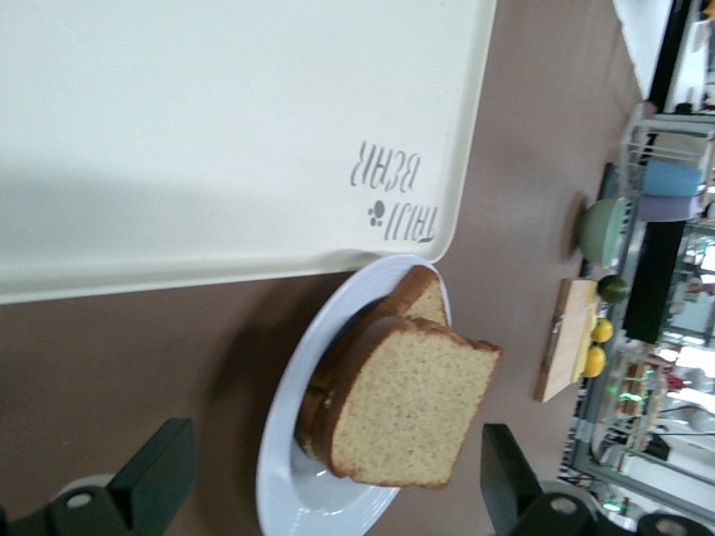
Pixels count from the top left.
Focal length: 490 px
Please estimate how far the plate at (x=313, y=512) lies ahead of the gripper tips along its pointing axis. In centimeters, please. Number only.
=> 15
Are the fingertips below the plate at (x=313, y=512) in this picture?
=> no
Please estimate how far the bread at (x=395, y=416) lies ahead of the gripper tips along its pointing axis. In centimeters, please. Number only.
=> 14
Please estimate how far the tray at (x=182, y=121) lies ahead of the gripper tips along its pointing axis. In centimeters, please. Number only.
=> 6
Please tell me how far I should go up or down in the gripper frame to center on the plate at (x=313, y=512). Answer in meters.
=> 0.11 down
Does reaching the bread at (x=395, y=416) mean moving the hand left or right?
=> right
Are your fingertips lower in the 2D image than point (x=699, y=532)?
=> no
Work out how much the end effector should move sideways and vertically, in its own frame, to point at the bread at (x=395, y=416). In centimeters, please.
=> 3 to the right; 4 down
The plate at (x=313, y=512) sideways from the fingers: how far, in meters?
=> 0.03 to the left
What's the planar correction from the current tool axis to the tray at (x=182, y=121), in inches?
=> 3 to the left; 5 up
